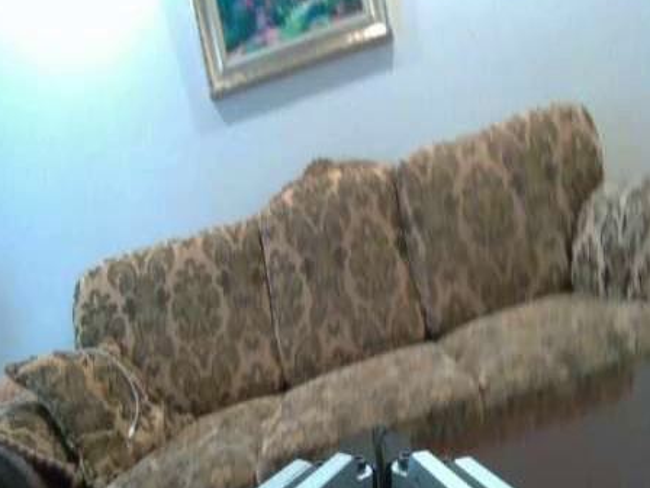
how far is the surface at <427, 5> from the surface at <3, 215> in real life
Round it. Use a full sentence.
The segment joining the surface at <3, 215> and the surface at <427, 5> has a length of 192 centimetres.
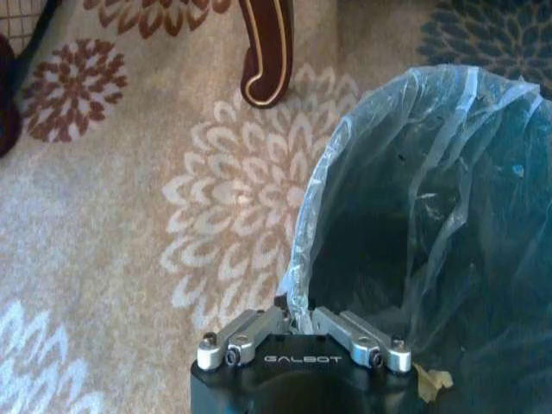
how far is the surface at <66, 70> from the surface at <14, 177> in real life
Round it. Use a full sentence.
The segment joining the surface at <14, 177> and the surface at <66, 70> has a length of 21 centimetres.
